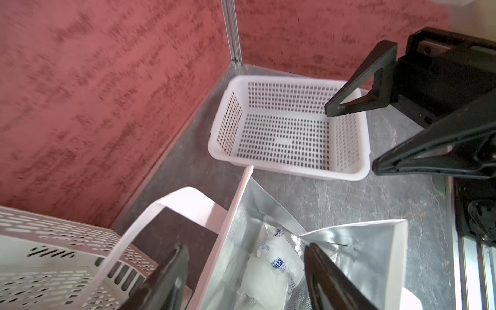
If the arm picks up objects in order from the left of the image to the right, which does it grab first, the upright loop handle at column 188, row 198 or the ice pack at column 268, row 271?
the upright loop handle
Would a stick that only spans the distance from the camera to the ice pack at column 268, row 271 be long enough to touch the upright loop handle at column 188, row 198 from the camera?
yes
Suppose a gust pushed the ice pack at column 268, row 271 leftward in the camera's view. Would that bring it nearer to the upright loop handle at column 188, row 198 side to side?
yes
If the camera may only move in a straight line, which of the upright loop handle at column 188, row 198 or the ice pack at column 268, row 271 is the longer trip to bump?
the ice pack
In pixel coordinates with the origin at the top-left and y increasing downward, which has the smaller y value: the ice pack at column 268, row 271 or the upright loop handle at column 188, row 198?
the upright loop handle
